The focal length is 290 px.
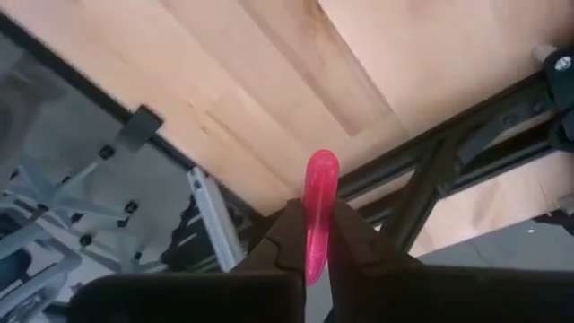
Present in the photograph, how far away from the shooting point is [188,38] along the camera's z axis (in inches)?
9.14

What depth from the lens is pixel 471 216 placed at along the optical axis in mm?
336

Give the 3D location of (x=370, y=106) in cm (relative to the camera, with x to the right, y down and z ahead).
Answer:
(7.7, -5.1, 25.9)

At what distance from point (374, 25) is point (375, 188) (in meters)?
0.16

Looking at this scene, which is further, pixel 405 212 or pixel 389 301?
pixel 405 212

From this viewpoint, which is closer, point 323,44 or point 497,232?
point 323,44

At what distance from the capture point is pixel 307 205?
101 mm

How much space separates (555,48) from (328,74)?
6.54 inches

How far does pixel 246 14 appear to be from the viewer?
21.8 centimetres

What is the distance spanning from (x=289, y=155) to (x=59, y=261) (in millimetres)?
1180

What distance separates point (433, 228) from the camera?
0.35m

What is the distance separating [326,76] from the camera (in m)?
0.24

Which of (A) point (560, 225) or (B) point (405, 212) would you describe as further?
(A) point (560, 225)

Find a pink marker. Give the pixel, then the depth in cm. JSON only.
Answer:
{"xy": [318, 208], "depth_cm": 9.8}

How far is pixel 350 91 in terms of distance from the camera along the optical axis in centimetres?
25.2

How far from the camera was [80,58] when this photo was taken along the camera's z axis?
24.9 centimetres

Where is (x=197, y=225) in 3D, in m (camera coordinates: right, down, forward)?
(-0.131, 0.094, 0.438)

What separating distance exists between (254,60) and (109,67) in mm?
128
